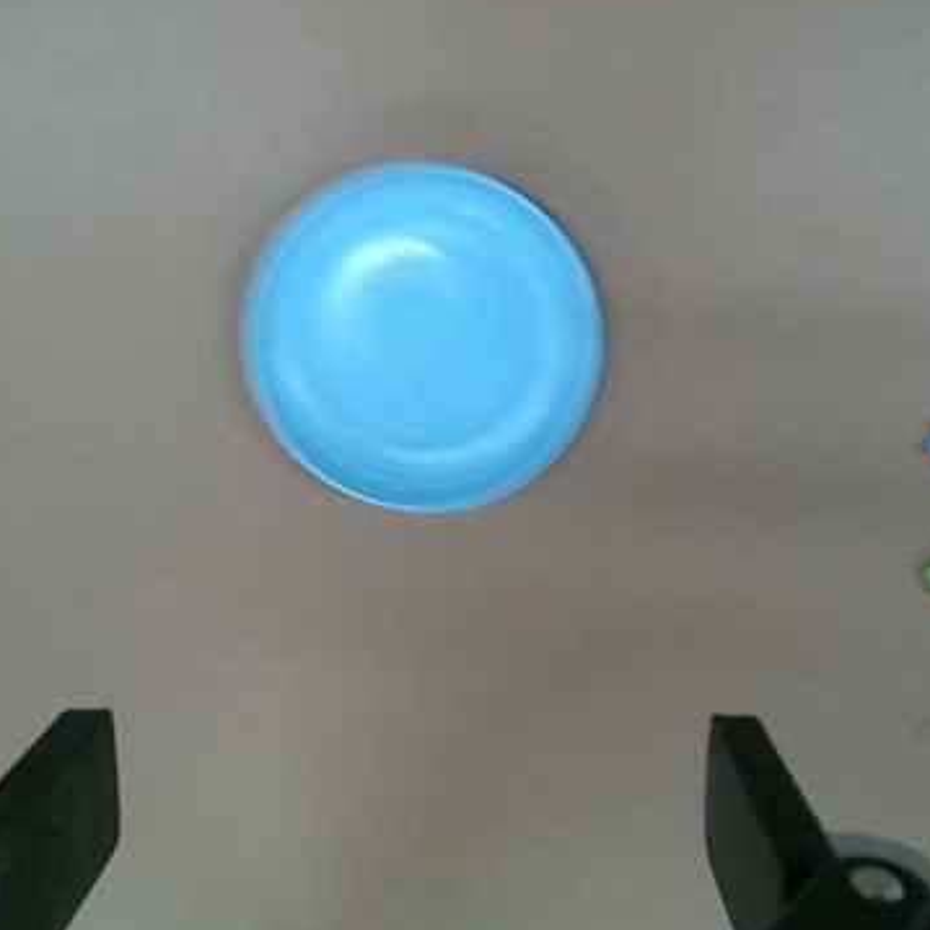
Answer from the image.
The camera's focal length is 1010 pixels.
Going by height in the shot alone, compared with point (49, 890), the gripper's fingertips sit higher.
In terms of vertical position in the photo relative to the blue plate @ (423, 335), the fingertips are further down.
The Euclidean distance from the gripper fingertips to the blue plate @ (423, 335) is 44 cm.
